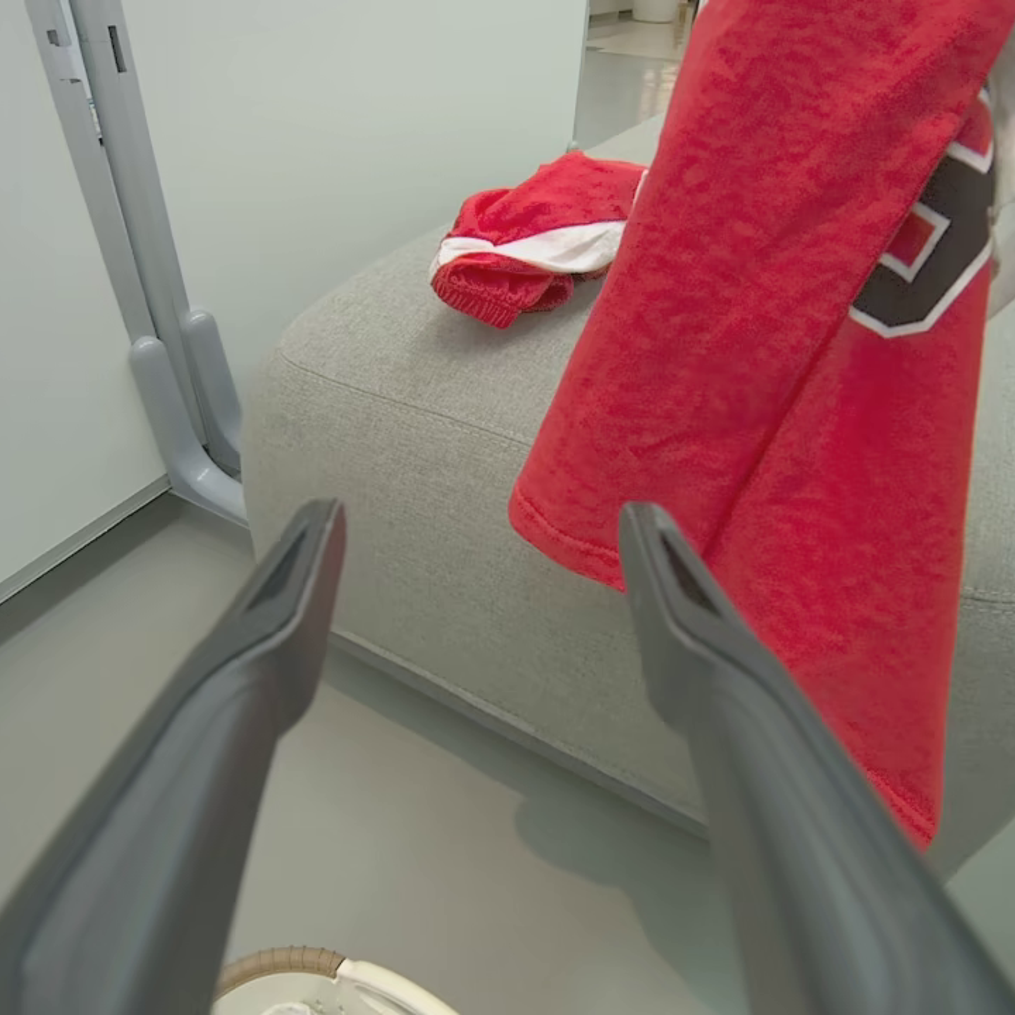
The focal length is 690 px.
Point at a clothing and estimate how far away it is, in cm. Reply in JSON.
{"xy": [764, 399], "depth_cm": 22.3}
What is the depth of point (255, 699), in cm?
7.2
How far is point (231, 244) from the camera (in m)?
0.74
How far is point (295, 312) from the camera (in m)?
0.86
